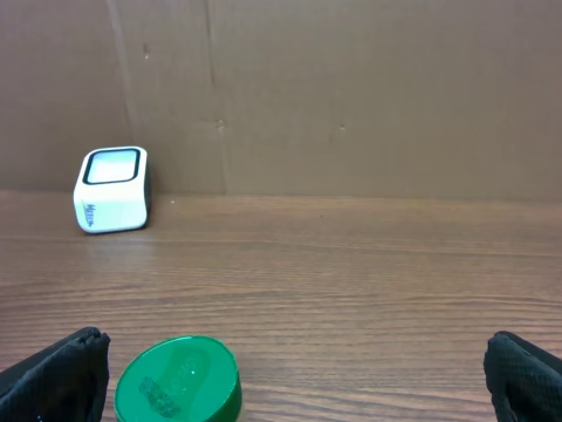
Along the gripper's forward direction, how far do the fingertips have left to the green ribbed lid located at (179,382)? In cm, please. 7.6
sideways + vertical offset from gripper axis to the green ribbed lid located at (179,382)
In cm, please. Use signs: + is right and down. [-6.9, 10.1]
